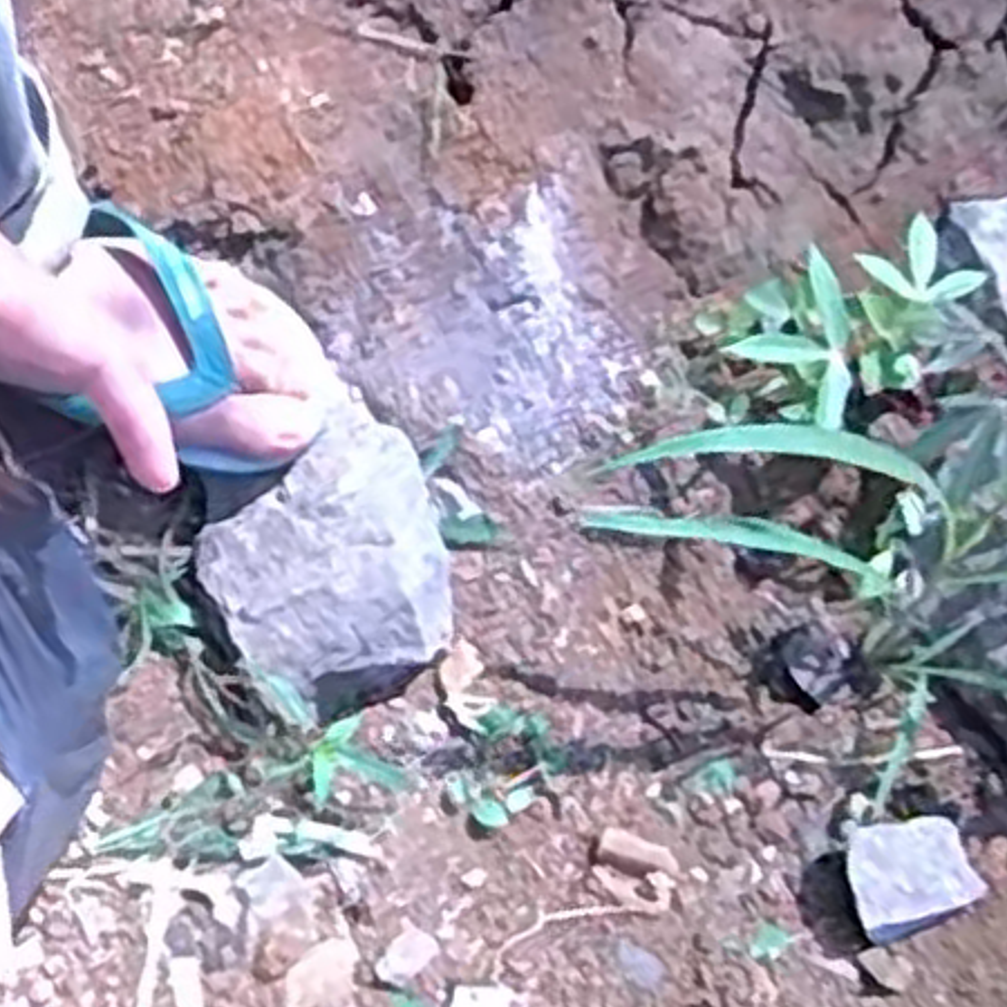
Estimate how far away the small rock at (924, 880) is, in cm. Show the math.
Edge pixels: (850, 894), (964, 847)
True size ≈ 5.9 cm
Size in the image = sqrt((964 - 850)^2 + (894 - 847)^2) = 123 px
Focal length ≈ 1470 px
Distance from the camera = focal length * true size / size in the image = 1470 * 5.9 / 123 = 70.5 cm
